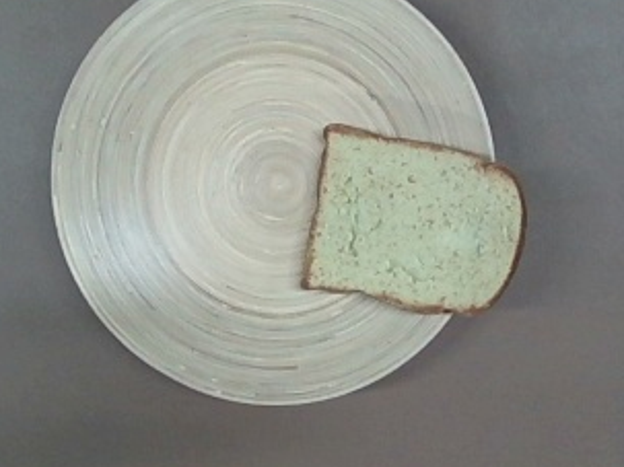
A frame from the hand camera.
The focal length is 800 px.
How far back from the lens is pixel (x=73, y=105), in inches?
around 21.5 inches
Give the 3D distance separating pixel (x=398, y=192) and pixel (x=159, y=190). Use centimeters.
around 17.0 centimeters
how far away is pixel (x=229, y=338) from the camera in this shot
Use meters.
around 0.573 meters
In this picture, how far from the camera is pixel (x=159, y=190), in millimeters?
around 572 millimeters
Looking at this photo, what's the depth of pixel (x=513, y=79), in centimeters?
around 55.7 centimeters
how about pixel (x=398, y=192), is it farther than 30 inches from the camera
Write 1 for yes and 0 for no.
0
